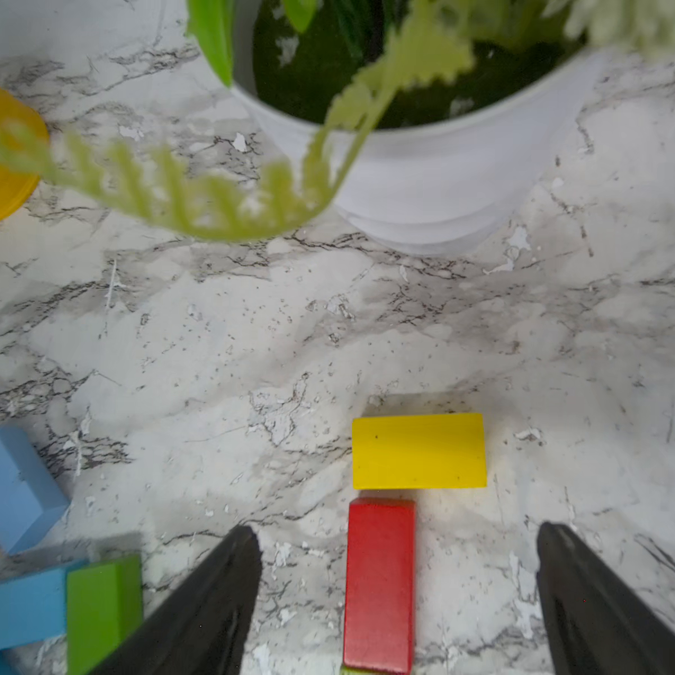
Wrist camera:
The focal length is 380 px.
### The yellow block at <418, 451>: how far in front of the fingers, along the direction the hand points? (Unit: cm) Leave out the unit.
6.8

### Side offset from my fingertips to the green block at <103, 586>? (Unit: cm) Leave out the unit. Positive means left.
14.0

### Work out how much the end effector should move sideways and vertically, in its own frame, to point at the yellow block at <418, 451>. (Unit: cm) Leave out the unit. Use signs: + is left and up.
-1.2, -3.2

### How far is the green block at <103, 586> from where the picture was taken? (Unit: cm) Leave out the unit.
18.3

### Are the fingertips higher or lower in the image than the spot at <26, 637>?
higher

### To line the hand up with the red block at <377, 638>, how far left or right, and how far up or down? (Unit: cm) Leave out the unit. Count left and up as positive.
0.6, -9.0

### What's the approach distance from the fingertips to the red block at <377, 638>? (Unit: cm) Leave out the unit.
2.7

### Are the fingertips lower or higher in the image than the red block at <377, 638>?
higher

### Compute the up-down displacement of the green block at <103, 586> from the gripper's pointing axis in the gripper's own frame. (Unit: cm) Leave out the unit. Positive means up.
-9.6

